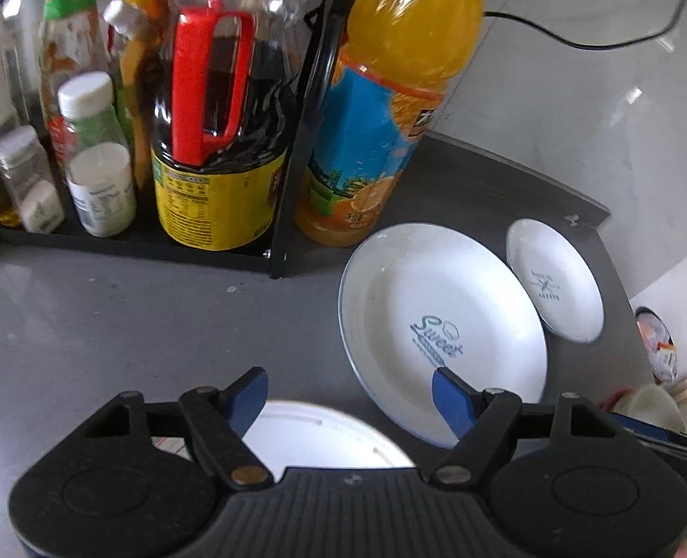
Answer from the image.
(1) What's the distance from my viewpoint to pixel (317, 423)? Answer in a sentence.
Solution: The depth is 0.202 m.
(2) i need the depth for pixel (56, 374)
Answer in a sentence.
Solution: Pixel (56, 374) sits about 0.186 m away.
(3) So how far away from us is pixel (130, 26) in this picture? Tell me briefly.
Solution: Somewhere near 0.146 m.
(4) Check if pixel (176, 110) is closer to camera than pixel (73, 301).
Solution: yes
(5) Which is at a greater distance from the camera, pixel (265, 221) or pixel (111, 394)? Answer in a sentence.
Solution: It's pixel (265, 221).
